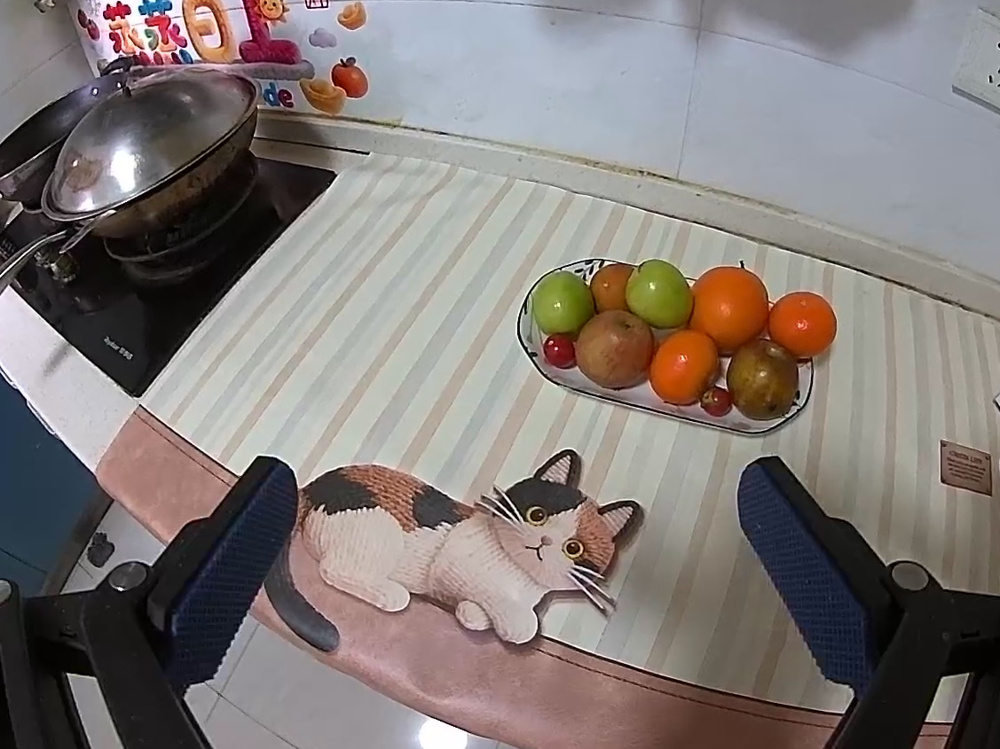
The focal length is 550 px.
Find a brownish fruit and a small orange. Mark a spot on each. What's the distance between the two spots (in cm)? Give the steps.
Brownish fruit: at (617, 342), depth ≈ 41.8 cm
Small orange: at (686, 362), depth ≈ 40.9 cm
Gap in the image plane ≈ 5.7 cm
Depth gap = 41.8 - 40.9 = 0.9 cm
Total distance = sqrt(gap in the image plane^2 + depth gap^2) = sqrt(5.7^2 + 0.9^2) = 5.8 cm
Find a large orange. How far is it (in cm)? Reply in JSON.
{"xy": [730, 298], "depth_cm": 43.0}
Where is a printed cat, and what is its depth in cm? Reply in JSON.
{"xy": [385, 538], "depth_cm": 38.2}
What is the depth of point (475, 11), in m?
0.528
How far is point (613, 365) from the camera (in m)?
0.419
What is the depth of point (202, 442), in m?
0.437
